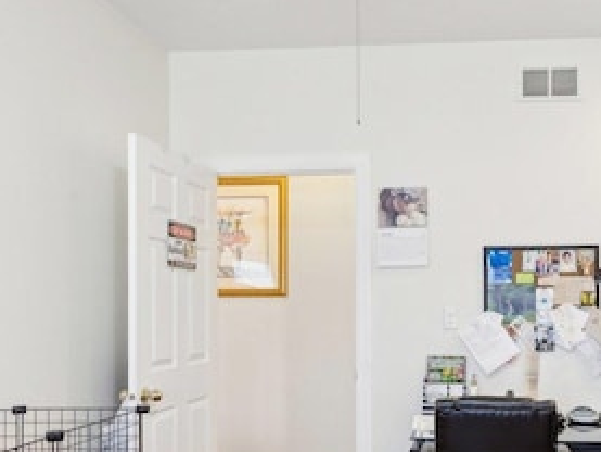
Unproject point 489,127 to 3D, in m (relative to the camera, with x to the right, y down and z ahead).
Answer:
(1.04, -0.54, 3.21)

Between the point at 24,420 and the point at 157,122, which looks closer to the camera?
the point at 24,420

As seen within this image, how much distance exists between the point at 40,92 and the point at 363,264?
1.61m

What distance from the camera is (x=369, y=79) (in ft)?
11.3

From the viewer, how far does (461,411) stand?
2.24 metres

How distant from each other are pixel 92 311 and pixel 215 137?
3.97 ft

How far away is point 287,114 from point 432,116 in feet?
2.68

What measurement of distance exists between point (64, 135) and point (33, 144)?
7.5 inches

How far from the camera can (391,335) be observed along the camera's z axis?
10.5ft

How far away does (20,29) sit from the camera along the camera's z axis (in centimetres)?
278

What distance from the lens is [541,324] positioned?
2.95 m

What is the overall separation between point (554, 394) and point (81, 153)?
258cm

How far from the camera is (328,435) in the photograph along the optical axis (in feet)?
14.0

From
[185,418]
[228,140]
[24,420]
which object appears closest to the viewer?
[24,420]

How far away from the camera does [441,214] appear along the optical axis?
126 inches

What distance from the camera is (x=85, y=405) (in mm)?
2885

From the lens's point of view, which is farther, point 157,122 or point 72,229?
point 157,122

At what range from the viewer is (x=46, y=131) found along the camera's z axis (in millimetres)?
2856

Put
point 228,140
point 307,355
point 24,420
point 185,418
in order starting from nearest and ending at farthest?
point 24,420, point 185,418, point 228,140, point 307,355

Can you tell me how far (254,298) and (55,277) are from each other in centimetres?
190

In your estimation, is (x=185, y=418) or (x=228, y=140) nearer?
(x=185, y=418)

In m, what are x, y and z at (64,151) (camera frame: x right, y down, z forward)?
(-0.96, -0.29, 2.95)

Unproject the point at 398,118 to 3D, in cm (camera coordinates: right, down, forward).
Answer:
(56, -58, 336)
